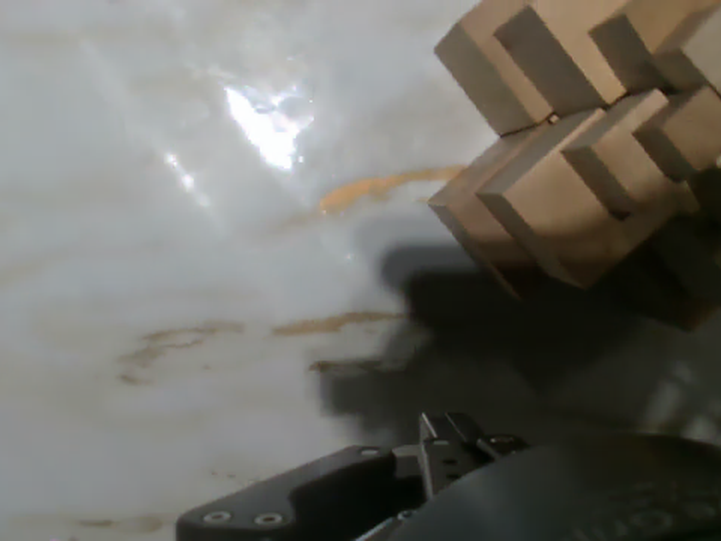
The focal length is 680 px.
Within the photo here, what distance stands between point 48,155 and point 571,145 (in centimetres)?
26.4

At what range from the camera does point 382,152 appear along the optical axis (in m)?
0.367

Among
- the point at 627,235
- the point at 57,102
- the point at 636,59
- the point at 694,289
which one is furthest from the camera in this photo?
the point at 57,102

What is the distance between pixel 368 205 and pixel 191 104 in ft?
0.356

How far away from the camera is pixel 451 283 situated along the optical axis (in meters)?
0.378

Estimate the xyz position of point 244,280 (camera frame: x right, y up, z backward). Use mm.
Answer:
(-64, -5, -371)

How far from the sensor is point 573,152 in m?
0.252

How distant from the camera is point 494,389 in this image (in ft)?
1.272

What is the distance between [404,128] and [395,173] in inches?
0.96

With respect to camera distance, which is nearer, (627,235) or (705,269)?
(627,235)

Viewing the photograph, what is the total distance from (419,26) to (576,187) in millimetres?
146

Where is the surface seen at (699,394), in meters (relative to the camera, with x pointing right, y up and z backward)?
(0.192, -0.070, -0.396)

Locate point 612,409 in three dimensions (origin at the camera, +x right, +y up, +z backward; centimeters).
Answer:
(14.2, -7.9, -39.3)

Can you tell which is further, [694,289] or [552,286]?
[552,286]

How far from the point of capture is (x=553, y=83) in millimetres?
287

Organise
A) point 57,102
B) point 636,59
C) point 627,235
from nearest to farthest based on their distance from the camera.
1. point 636,59
2. point 627,235
3. point 57,102

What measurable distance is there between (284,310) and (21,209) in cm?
15.1

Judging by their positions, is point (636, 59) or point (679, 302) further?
point (679, 302)

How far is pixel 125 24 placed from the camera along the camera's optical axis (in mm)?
351

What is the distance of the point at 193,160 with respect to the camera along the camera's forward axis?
1.186ft

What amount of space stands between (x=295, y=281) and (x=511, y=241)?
0.402 ft

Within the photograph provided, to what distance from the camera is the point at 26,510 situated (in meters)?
0.379

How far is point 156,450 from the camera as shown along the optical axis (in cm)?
38.0
